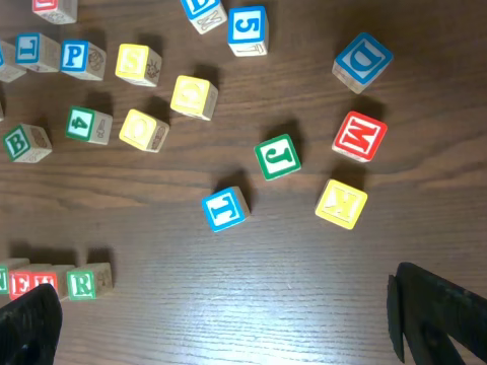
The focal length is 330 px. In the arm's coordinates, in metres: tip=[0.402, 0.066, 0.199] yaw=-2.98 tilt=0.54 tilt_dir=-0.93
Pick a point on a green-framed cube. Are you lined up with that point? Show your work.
Green-framed cube: at (88, 122)
Where the gripper would land: (277, 230)
Error right in the picture ≈ -0.172 m
Error up in the picture ≈ 0.099 m
Picture right, in the arm's axes = (cos(yaw), sin(yaw)) = (cos(-2.98), sin(-2.98)) = (-0.987, -0.161)
Picture up, in the arm's axes = (-sin(yaw), cos(yaw)) = (0.161, -0.987)
Move = error right × picture right + error up × picture up = -0.172 × (-0.987, -0.161) + 0.099 × (0.161, -0.987) = (0.186, -0.070) m
Target = tip + move = (0.402, 0.066) + (0.186, -0.070) = (0.588, -0.004) m
Length of the move = √(0.186² + (-0.070)²) = 0.199 m
Lined up (within 0.02 m)? 0.199 ≥ 0.02, so no
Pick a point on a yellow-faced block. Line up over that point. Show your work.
Yellow-faced block: at (343, 199)
Where the gripper would land: (277, 230)
Error right in the picture ≈ 0.052 m
Error up in the picture ≈ 0.029 m
Picture right, in the arm's axes = (cos(yaw), sin(yaw)) = (cos(-2.98), sin(-2.98)) = (-0.987, -0.161)
Picture up, in the arm's axes = (-sin(yaw), cos(yaw)) = (0.161, -0.987)
Move = error right × picture right + error up × picture up = 0.052 × (-0.987, -0.161) + 0.029 × (0.161, -0.987) = (-0.047, -0.037) m
Target = tip + move = (0.402, 0.066) + (-0.047, -0.037) = (0.355, 0.029) m
Length of the move = √((-0.047)² + (-0.037)²) = 0.060 m
Lined up already (within 0.02 m)? 0.060 ≥ 0.02, so no
